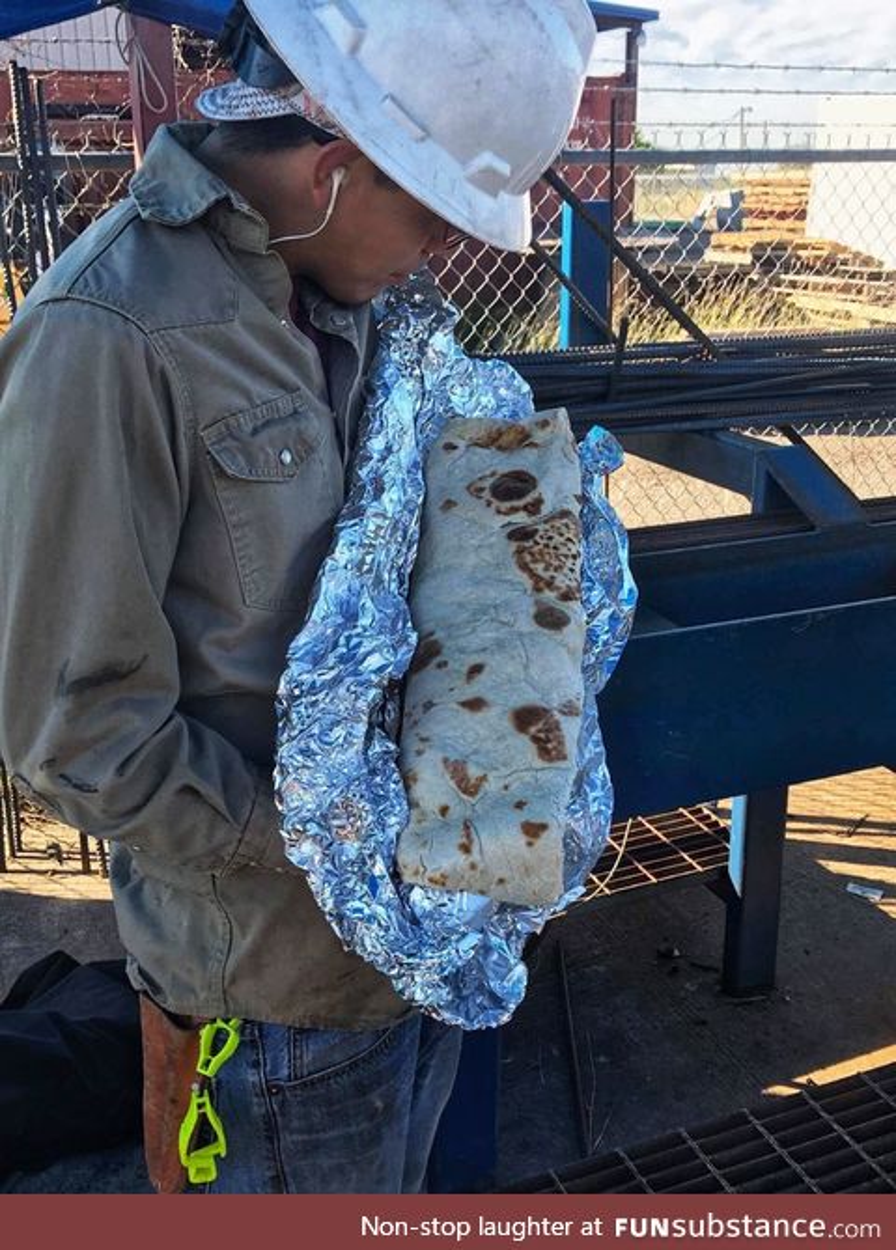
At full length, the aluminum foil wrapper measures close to 0.61 meters.
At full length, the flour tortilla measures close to 0.40 meters.
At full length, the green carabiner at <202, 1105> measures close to 0.14 meters.
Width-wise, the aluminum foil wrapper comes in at 0.27 meters.
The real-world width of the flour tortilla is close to 0.14 meters.
